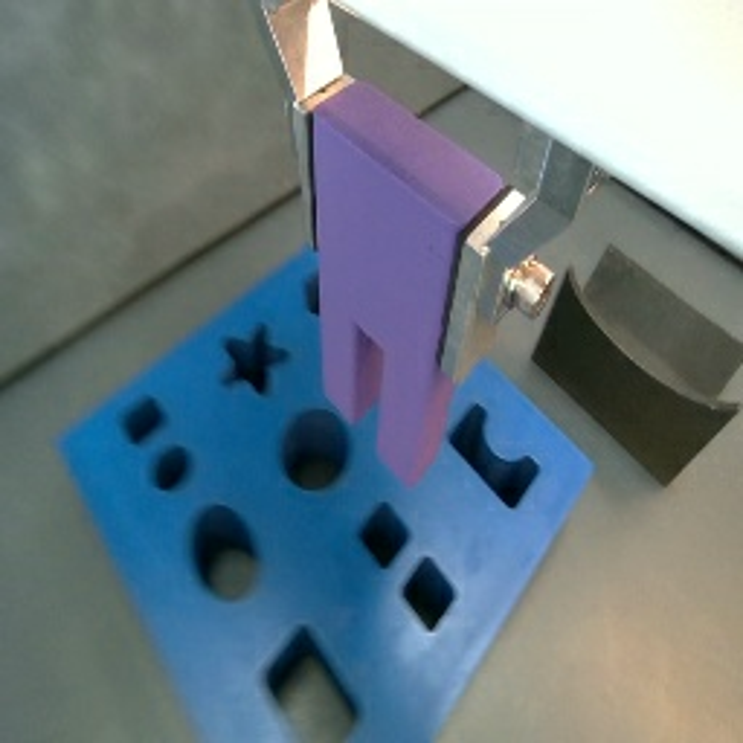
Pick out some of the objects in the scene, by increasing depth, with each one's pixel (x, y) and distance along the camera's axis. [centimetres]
- blue shape sorting board: [253, 532], 24.4 cm
- dark curved block: [590, 346], 32.4 cm

